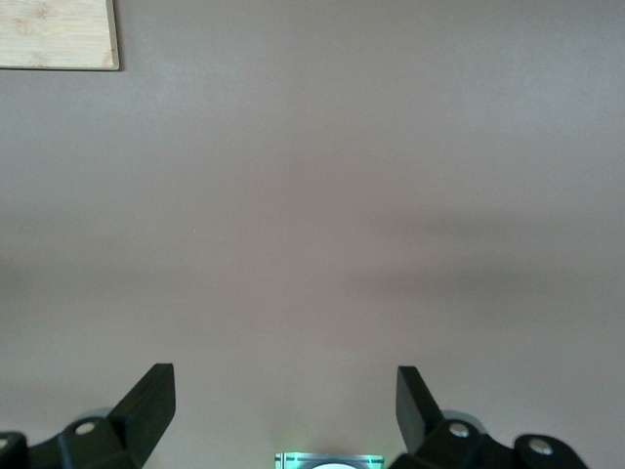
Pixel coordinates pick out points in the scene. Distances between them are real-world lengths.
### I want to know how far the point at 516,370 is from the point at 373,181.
405 millimetres

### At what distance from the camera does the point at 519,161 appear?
535 millimetres

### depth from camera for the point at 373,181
544 millimetres

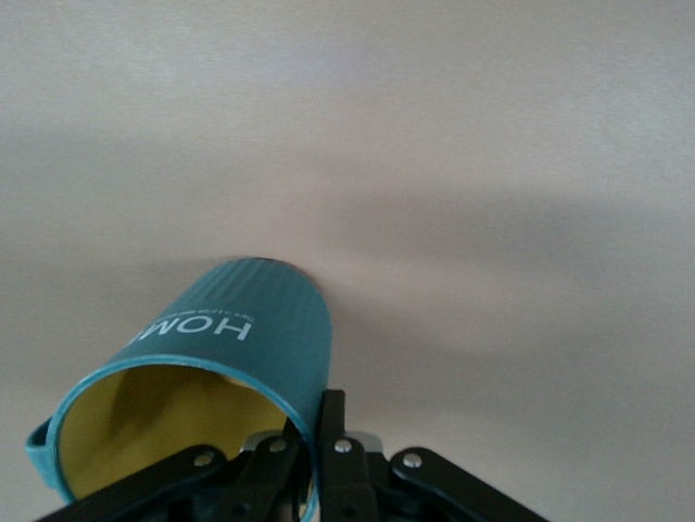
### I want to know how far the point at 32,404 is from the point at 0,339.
42 millimetres

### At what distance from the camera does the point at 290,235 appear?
206 millimetres

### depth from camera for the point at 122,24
180 millimetres

